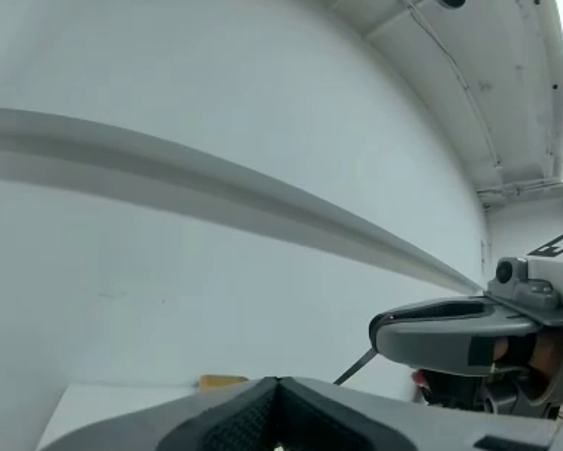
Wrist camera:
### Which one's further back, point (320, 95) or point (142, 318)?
Point (320, 95).

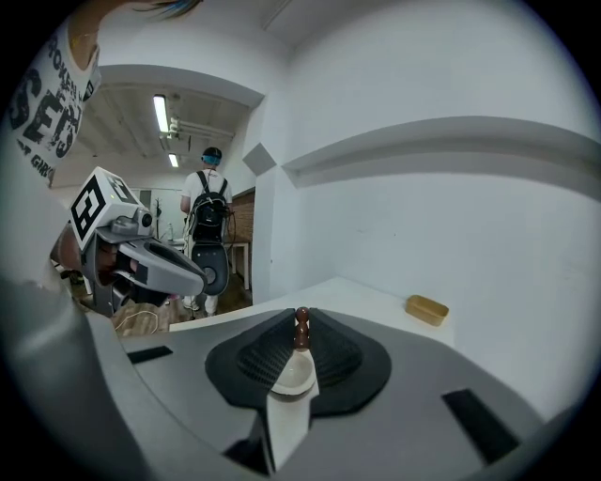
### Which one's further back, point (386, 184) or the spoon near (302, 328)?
Point (386, 184).

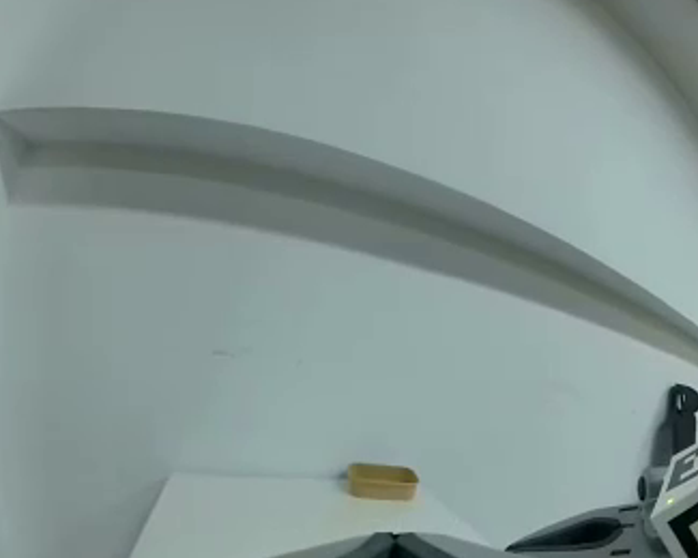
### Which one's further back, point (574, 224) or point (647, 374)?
Point (647, 374).

